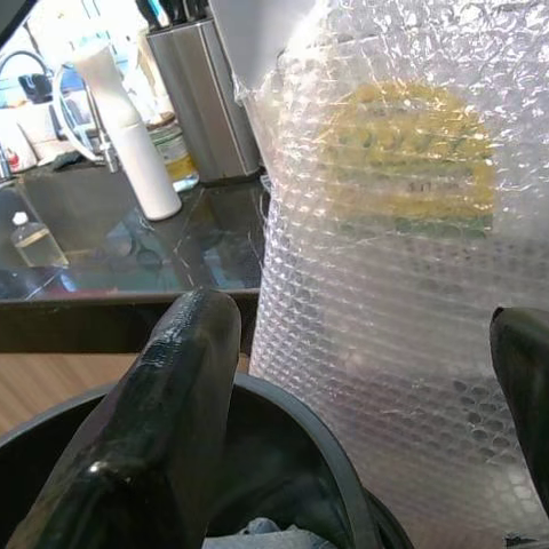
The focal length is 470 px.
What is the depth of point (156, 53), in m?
0.64
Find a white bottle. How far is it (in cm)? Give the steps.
Position in the image: (140, 159)
Edges: (111, 138), (142, 123)
Size in pixels = √((142 - 111)² + (138 - 123)²) = 34 px
Actual size ≈ 4.6 cm
Depth = focal length · actual size / size in pixels = 470 · 4.6 / 34 = 63.6 cm
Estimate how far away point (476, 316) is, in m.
0.21
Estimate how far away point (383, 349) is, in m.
0.24
